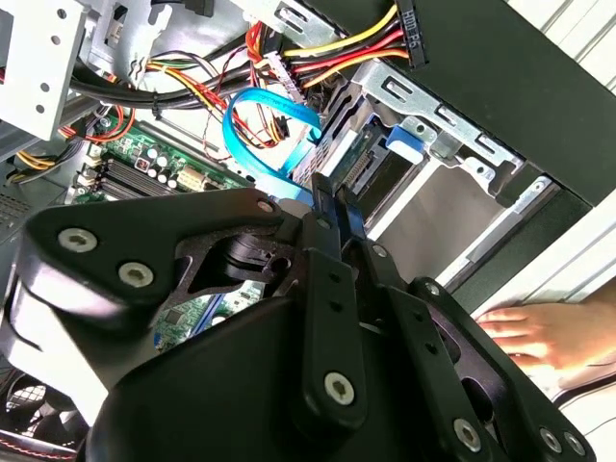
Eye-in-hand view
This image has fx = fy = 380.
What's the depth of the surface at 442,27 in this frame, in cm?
The depth is 12.9 cm.
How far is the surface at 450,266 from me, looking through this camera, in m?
0.193 m or so.
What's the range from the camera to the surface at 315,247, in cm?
Roughly 11.1 cm.
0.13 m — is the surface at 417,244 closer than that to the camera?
no
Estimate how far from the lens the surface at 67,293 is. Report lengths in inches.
Somewhere near 2.5 in.
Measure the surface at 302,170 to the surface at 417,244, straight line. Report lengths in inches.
That's roughly 3.7 in.
